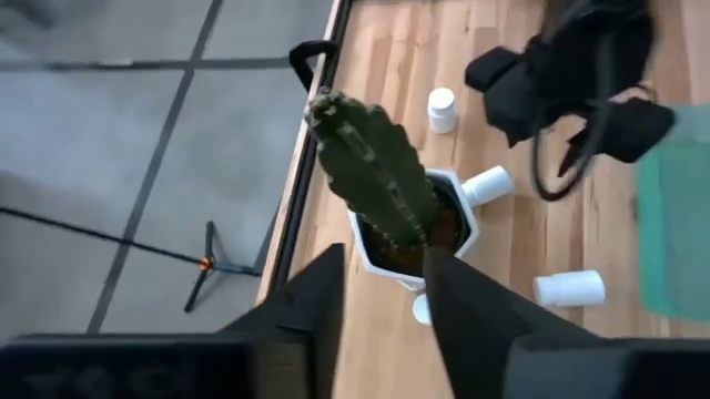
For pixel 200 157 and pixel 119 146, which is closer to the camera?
pixel 200 157

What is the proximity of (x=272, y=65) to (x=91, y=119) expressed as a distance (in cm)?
119.9

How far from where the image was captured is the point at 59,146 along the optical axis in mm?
2123

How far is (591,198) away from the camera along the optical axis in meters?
0.49

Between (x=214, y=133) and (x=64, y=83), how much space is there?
1344 mm

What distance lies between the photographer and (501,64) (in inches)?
14.41

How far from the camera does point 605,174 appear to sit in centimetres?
49.3

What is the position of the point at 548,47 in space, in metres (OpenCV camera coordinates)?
(0.127, -0.103, 0.236)

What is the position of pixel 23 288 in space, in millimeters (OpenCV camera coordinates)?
(-1699, 438, 1811)

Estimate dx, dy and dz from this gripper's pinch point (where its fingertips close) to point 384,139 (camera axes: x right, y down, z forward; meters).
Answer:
(0.008, -0.061, 0.128)

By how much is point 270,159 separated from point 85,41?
1.85m

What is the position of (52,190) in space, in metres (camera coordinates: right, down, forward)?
(-1.727, -0.072, 2.013)

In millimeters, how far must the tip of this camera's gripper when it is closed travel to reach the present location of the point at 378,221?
195

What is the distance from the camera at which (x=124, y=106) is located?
6.890ft

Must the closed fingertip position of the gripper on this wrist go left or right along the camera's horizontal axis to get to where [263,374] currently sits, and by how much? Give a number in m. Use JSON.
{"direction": "left", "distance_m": 0.020}

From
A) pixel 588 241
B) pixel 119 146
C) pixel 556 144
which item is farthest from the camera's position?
pixel 119 146

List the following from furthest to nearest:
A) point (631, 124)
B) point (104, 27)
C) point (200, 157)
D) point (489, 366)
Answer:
1. point (104, 27)
2. point (200, 157)
3. point (631, 124)
4. point (489, 366)

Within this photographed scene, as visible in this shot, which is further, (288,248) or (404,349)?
(288,248)

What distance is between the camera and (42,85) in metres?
2.37

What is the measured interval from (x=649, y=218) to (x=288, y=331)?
1.830 ft

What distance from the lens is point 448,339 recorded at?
0.09 metres

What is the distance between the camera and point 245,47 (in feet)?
6.52

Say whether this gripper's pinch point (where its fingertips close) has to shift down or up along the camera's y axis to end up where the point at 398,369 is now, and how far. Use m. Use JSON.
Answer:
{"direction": "down", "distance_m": 0.203}

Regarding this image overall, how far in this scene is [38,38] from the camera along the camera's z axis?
8.428 ft

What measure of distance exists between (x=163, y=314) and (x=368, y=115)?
167.2cm

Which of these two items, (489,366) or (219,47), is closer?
(489,366)

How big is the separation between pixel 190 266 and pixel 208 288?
0.15 m
